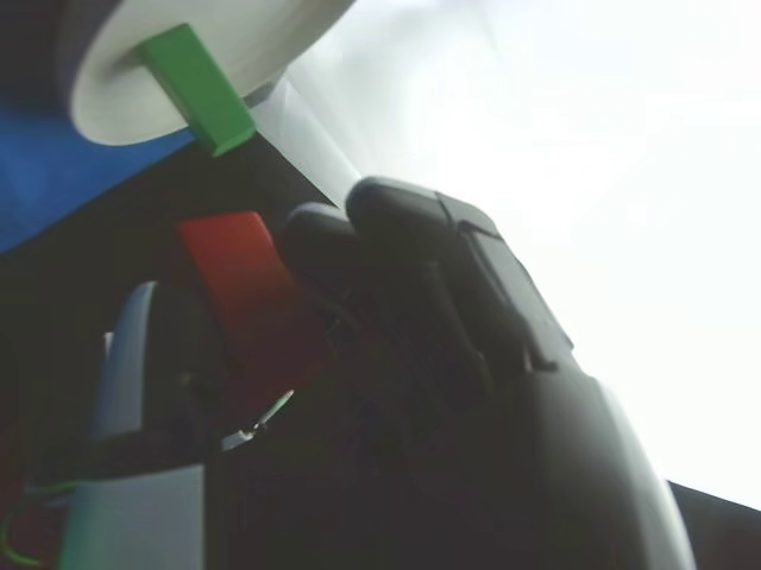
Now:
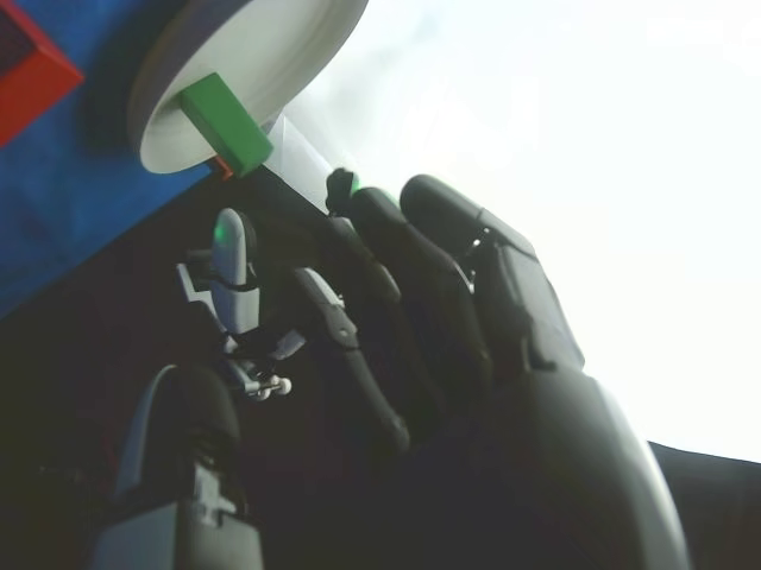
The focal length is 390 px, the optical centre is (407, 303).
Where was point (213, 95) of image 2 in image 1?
[181, 51]
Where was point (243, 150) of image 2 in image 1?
[215, 124]
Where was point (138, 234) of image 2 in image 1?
[106, 204]
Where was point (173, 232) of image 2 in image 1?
[147, 204]
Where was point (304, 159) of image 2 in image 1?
[306, 133]
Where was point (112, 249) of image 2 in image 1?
[74, 220]
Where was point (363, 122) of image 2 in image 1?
[375, 98]
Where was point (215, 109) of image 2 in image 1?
[183, 70]
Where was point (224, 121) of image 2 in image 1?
[193, 86]
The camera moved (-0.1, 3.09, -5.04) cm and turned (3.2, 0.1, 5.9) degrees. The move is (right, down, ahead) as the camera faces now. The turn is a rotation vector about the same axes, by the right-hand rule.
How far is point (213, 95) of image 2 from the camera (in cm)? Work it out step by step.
Same point in image 1: (181, 51)
Lens distortion: small
Corrected for the turn = (181, 51) rotated by (-3.2, -0.1, -5.9) degrees = (164, 104)
Shift in x = 164 − 213 = -49 px
Pixels from centre = 164 − 407 = -243 px
Depth = (focal length × move right − pixels from centre × move ahead) / shift = (390 × (-0.1) − (-243) × (-5.04)) / (-49) = (-39 − 1224.72) / (-49) = -1263.72 / (-49) = 25.8 cm
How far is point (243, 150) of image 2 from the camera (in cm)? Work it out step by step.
Same point in image 1: (215, 124)
Lens distortion: small
Corrected for the turn = (215, 124) rotated by (-3.2, -0.1, -5.9) degrees = (202, 170)
Shift in x = 202 − 243 = -41 px
Pixels from centre = 202 − 407 = -205 px
Depth = (focal length × move right − pixels from centre × move ahead) / shift = (390 × (-0.1) − (-205) × (-5.04)) / (-41) = (-39 − 1033.2) / (-41) = -1072.2 / (-41) = 26.2 cm
